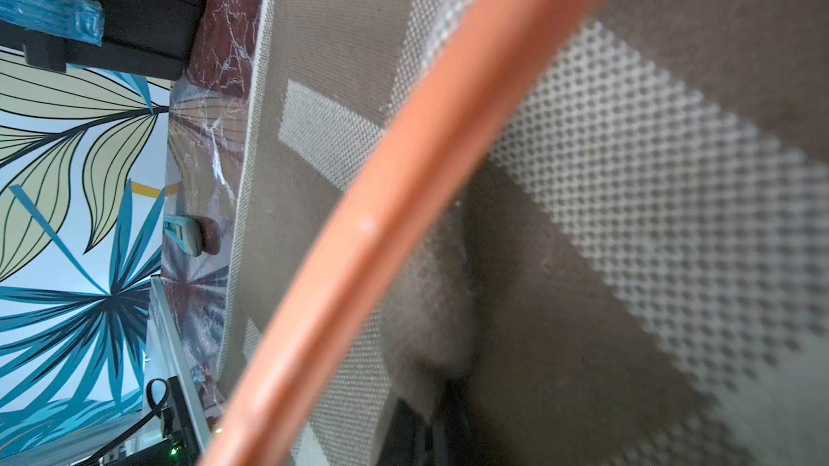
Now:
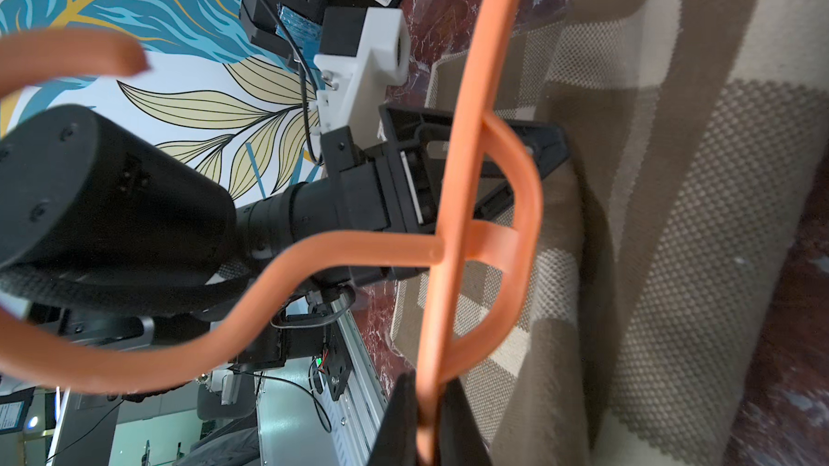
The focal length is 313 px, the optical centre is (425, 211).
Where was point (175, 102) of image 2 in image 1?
out of view
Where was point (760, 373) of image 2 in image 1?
out of view
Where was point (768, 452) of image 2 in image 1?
out of view
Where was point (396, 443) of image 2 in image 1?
on the gripper
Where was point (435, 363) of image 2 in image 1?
moved
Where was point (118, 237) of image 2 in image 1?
moved
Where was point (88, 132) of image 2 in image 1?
moved
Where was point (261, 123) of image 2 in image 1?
[33, 154]
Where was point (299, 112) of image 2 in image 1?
[107, 130]
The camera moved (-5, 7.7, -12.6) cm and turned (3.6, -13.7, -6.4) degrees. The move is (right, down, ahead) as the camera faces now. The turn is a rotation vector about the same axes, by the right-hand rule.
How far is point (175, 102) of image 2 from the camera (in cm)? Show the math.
Match in image 1: out of view, so can't triangulate
Estimated depth ≈ 55.9 cm
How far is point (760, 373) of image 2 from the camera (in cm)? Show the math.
Match in image 1: out of view, so can't triangulate
Estimated depth ≈ 12.7 cm
